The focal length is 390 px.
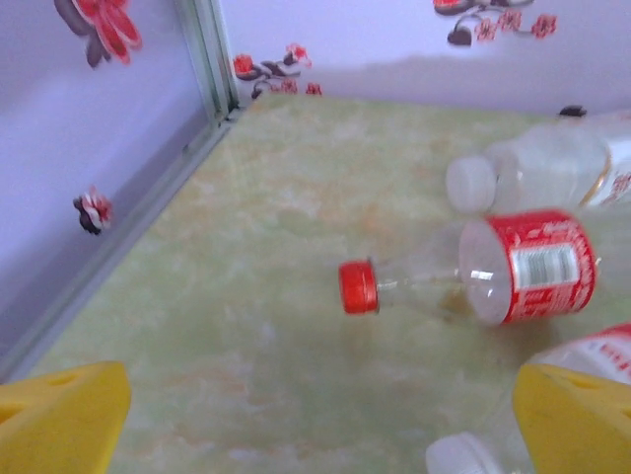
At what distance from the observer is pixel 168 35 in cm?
40.6

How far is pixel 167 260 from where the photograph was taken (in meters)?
0.290

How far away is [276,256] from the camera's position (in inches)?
11.26

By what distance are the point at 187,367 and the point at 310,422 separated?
0.262 feet

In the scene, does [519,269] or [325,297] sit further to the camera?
[325,297]

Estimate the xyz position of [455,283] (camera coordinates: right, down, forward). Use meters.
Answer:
(0.079, 0.027, 0.220)

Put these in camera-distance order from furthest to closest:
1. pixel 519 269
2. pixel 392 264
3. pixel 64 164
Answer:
pixel 64 164 → pixel 392 264 → pixel 519 269

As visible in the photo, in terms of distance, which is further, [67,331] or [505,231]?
[67,331]

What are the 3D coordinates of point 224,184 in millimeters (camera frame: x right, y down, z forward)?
(-83, -47, 351)

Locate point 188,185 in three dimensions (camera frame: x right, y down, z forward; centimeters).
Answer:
(-11.6, -4.7, 35.4)

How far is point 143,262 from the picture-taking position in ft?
0.951

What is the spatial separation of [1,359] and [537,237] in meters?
0.354

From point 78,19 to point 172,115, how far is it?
13.5 cm

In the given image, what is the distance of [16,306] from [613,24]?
0.558m

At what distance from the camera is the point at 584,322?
23.3 centimetres

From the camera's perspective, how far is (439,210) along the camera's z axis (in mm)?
309

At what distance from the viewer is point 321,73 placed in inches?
17.87

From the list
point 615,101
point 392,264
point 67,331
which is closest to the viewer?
point 392,264

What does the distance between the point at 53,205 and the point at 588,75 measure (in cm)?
50.6

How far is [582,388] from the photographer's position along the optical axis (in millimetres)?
76

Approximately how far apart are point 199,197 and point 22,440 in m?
0.291

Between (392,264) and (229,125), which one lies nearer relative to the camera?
(392,264)

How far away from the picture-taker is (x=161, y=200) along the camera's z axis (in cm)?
36.2
